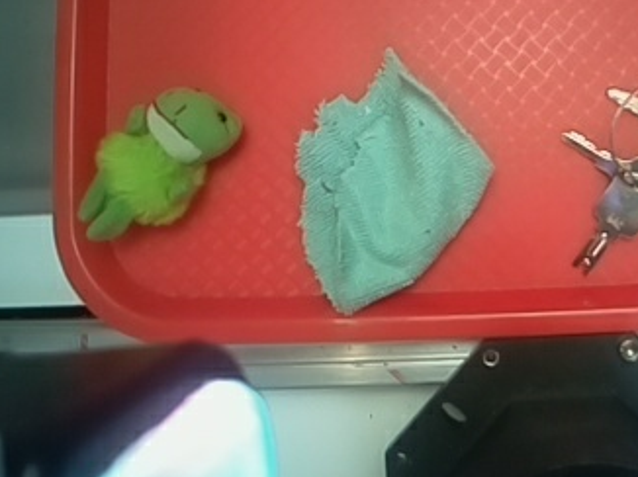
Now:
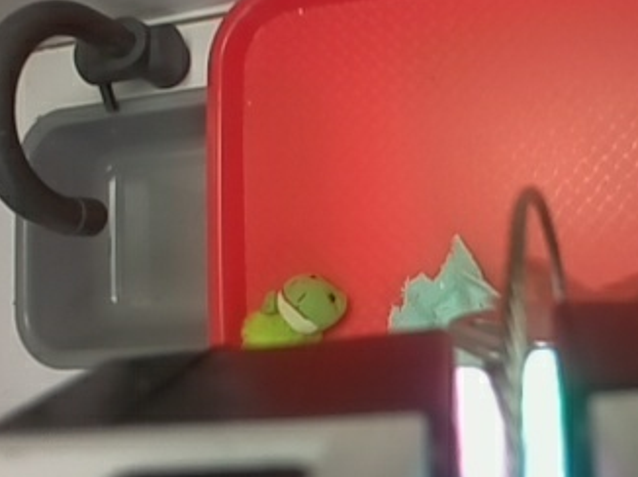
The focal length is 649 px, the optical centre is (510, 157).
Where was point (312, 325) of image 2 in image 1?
[193, 149]
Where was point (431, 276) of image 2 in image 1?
[354, 98]
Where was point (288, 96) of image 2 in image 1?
out of view
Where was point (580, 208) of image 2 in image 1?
[546, 22]
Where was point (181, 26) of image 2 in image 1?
out of view
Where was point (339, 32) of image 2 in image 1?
out of view
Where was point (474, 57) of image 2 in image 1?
out of view
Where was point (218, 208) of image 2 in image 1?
out of view
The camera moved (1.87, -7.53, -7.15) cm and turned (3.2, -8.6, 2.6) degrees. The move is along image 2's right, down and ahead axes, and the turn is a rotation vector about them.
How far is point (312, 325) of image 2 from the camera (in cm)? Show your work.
Same point in image 1: (193, 149)
Lens distortion: small
Without the rotation = (193, 149) rotated by (-3.2, 8.6, -2.6) degrees = (307, 196)
Disparity in y = 196 - 325 = -129 px
Pixels from centre = 196 - 157 = 39 px
Depth = (focal length × move down - pixels from centre × move ahead) / disparity = (649 × (-7.53) - 39 × (-7.15)) / (-129) = (-4886.97 - (-278.85)) / (-129) = -4608.12 / (-129) = 35.7 cm
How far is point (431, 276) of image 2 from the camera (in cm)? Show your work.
Same point in image 1: (354, 98)
Lens distortion: small
Without the rotation = (354, 98) rotated by (-3.2, 8.6, -2.6) degrees = (453, 140)
Disparity in y = 140 - 276 = -136 px
Pixels from centre = 140 - 157 = -17 px
Depth = (focal length × move down - pixels from centre × move ahead) / disparity = (649 × (-7.53) - (-17) × (-7.15)) / (-136) = (-4886.97 - 121.55) / (-136) = -5008.52 / (-136) = 36.8 cm
